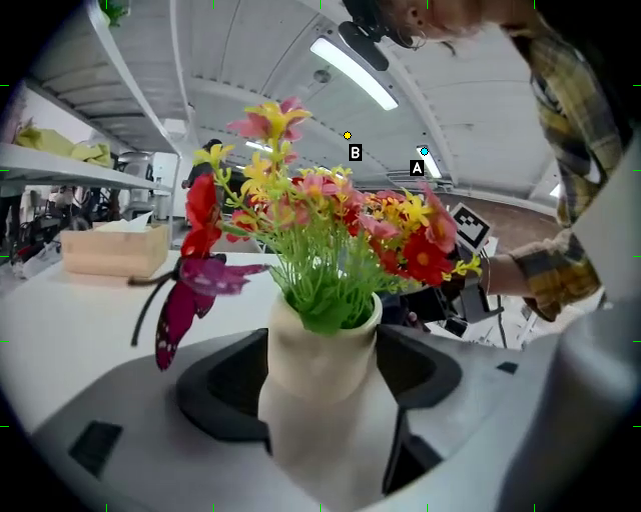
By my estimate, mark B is 2.81 m from the camera.
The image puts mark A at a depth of 2.03 m.
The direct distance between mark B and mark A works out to 1.68 m.
